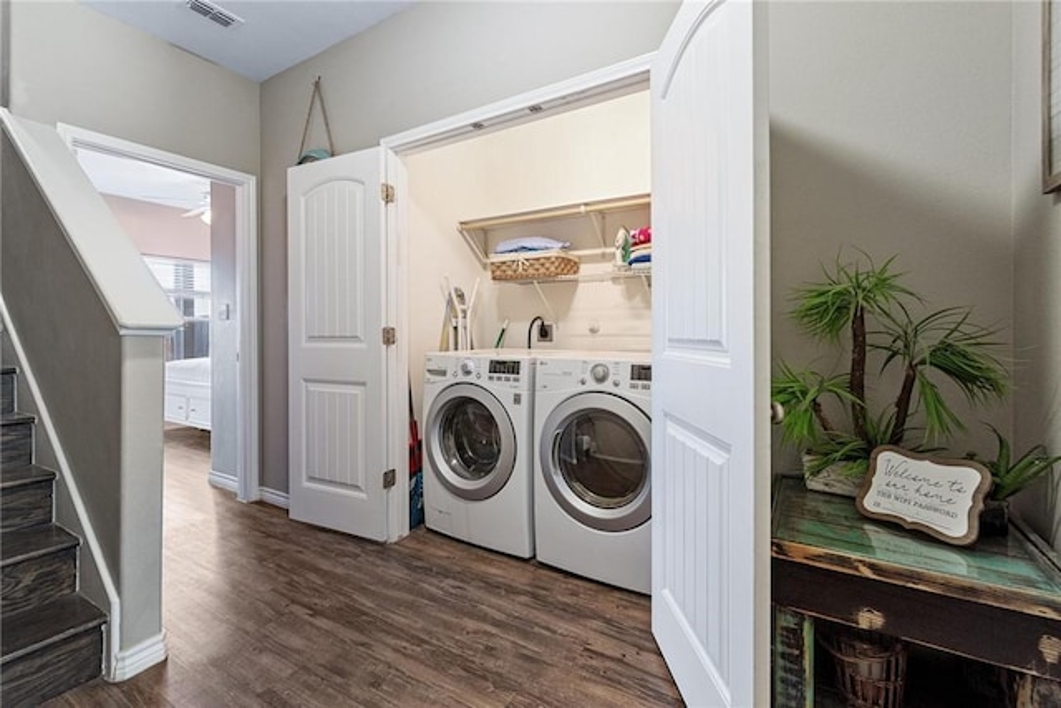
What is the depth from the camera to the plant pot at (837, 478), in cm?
126.4
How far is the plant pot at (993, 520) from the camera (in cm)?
102.6
